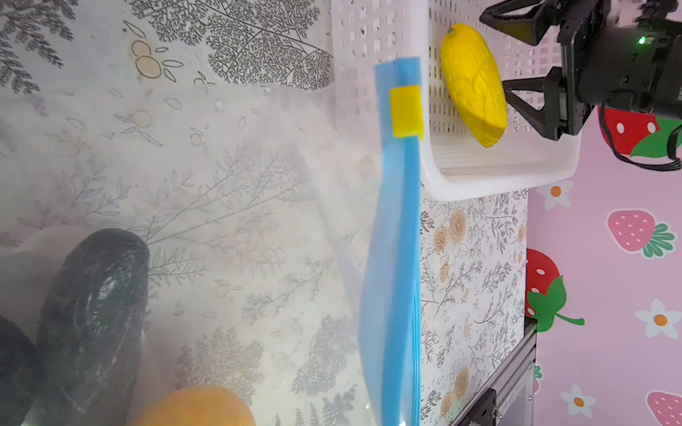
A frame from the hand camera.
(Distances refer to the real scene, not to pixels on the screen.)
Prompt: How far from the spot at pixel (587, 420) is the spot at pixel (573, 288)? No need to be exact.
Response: 25 cm

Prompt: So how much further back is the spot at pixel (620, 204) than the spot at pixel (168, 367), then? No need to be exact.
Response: 33 cm

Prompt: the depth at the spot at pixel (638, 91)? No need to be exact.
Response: 27 cm

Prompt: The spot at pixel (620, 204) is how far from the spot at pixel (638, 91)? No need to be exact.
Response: 38 cm

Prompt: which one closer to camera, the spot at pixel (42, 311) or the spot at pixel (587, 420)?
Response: the spot at pixel (42, 311)

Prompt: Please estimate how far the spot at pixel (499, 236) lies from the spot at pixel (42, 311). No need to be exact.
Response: 50 cm

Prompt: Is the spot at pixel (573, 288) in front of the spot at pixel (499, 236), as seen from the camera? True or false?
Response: false

